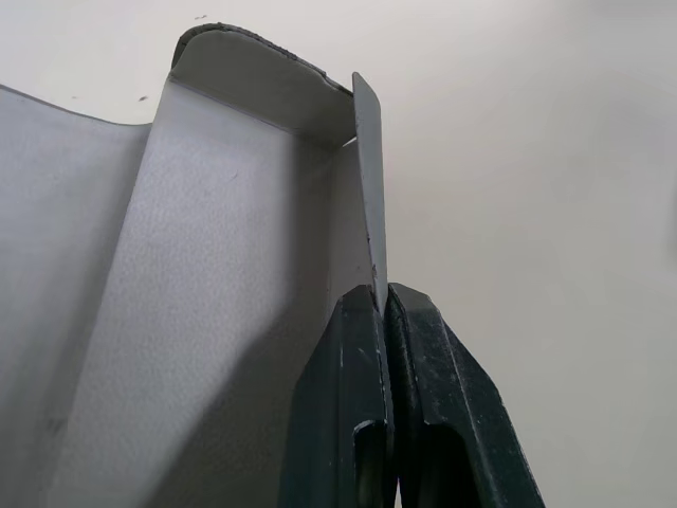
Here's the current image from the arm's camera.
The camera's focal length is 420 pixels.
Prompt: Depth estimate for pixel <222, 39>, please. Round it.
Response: The camera is 12 cm from pixel <222, 39>.

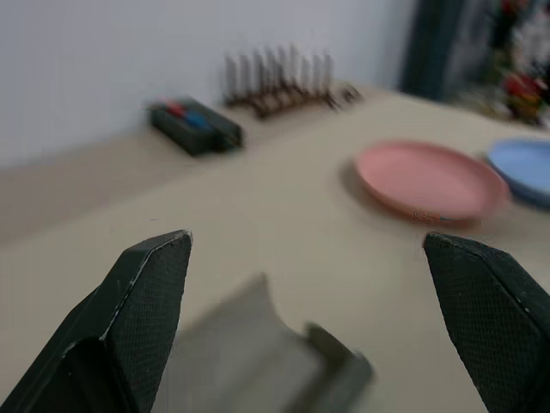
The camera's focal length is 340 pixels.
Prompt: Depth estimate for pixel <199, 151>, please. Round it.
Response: The camera is 50 cm from pixel <199, 151>.

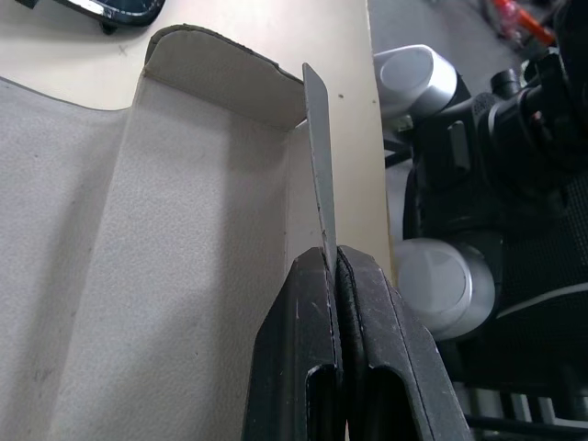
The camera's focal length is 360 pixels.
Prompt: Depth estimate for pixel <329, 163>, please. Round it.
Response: The camera is 11 cm from pixel <329, 163>.

